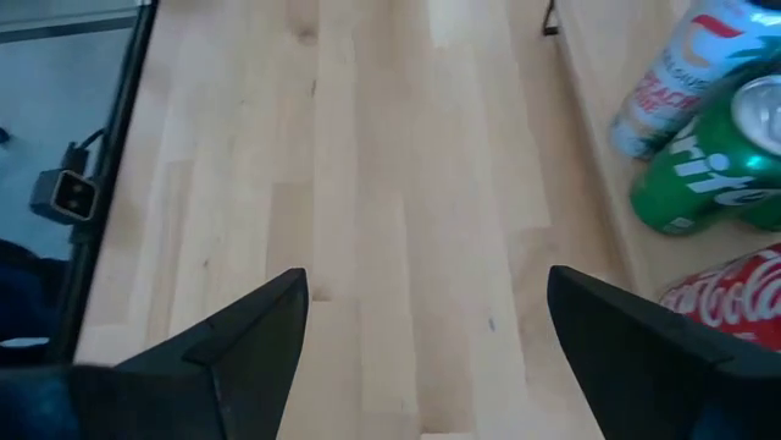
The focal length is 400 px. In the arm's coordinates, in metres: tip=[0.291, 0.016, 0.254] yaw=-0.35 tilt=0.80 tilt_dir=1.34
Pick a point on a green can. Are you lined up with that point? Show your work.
Green can: at (713, 171)
Where the gripper would land if it went straight down: (439, 364)
Gap right in the picture ≈ 0.172 m
Gap up in the picture ≈ 0.097 m
Picture right, in the arm's axes = (cos(yaw), sin(yaw)) = (cos(-0.35), sin(-0.35)) = (0.939, -0.343)
Picture up, in the arm's axes = (-sin(yaw), cos(yaw)) = (0.343, 0.939)
Move = gap right × picture right + gap up × picture up = 0.172 × (0.939, -0.343) + 0.097 × (0.343, 0.939) = (0.195, 0.032) m
Target = tip + move = (0.291, 0.016) + (0.195, 0.032) = (0.486, 0.048) m
Distance to move = √(0.195² + 0.032²) = 0.198 m
Lined up (within 0.02 m)? 0.198 ≥ 0.02, so no
